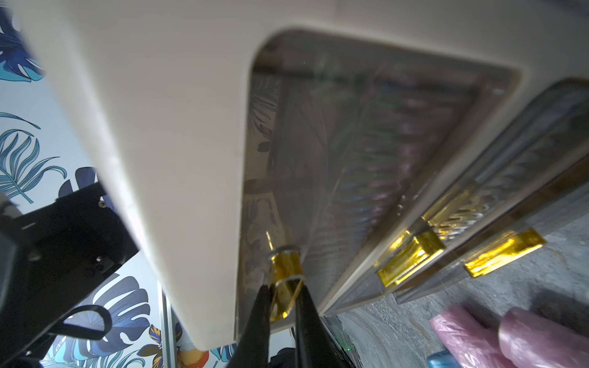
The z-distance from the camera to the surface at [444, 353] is 20.6 centimetres.
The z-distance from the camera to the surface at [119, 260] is 17.6 centimetres.
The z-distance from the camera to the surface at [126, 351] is 59.4 centimetres.
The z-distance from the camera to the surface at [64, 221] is 15.9 centimetres.
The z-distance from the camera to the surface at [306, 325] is 6.9 centimetres.
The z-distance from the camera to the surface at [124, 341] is 59.1 centimetres.
